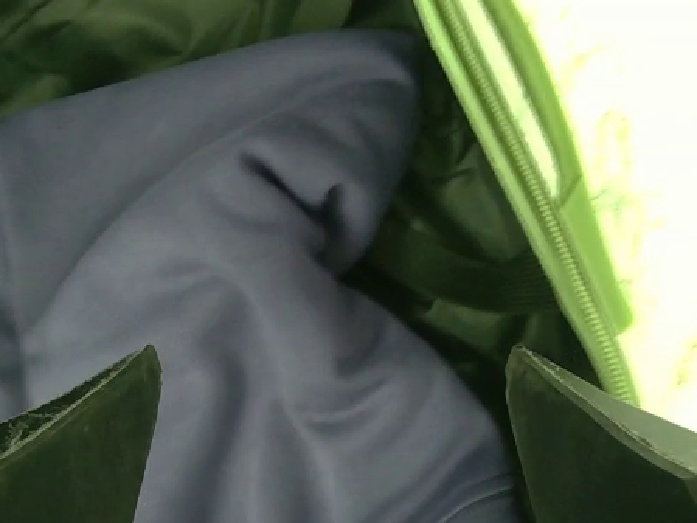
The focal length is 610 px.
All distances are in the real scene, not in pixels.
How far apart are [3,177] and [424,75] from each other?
230 millimetres

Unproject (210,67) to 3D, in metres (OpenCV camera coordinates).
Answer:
(-0.066, -0.092, 0.290)

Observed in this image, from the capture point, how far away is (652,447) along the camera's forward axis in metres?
0.086

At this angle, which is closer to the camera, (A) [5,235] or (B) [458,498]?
(B) [458,498]

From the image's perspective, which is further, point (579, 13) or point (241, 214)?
point (579, 13)

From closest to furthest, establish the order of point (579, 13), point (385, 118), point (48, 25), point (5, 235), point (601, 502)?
point (601, 502), point (385, 118), point (579, 13), point (5, 235), point (48, 25)

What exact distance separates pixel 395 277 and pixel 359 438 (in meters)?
0.072

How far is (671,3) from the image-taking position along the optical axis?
0.284 metres

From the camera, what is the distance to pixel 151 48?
1.182ft

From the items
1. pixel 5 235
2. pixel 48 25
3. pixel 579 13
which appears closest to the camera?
pixel 579 13

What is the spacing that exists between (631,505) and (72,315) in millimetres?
256

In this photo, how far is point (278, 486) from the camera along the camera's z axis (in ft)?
0.807

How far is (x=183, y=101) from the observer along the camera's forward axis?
0.946 ft

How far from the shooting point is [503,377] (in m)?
0.267

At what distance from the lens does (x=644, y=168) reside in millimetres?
282

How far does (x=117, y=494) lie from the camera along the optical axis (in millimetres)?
117

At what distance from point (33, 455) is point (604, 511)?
0.087 m

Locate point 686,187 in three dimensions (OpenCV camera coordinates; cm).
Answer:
(15.3, -3.4, 27.6)

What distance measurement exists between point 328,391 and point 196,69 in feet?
0.547

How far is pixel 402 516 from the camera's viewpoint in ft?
0.796

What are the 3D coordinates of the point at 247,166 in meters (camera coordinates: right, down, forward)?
(-0.043, -0.040, 0.260)

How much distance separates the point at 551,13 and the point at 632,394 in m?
0.201
